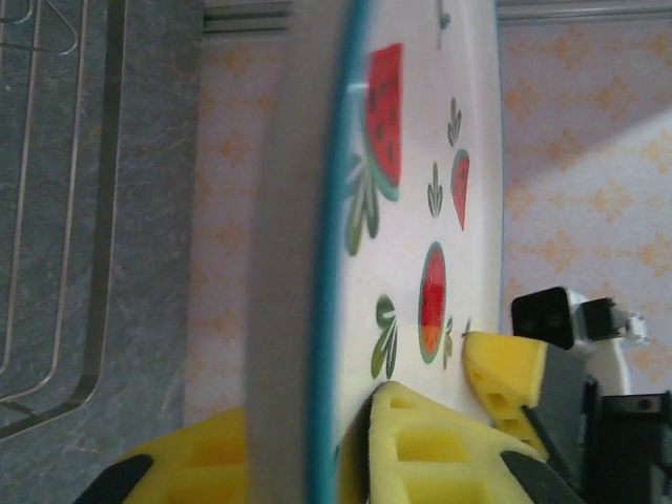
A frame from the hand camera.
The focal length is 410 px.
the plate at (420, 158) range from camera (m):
0.128
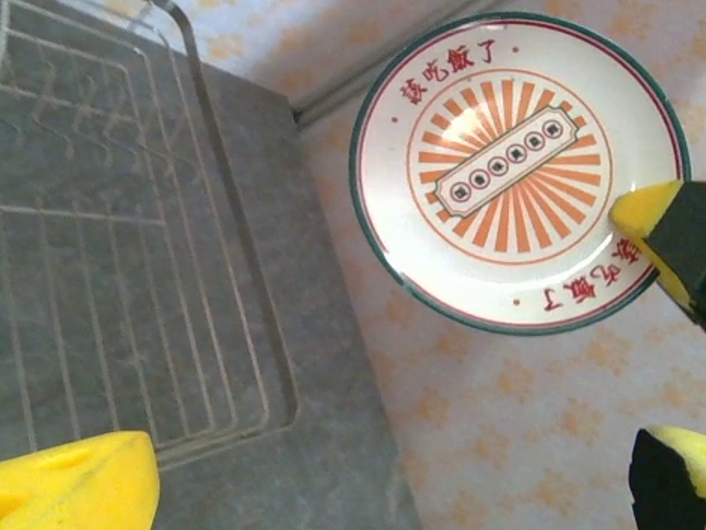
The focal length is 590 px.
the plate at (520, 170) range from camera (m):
0.318
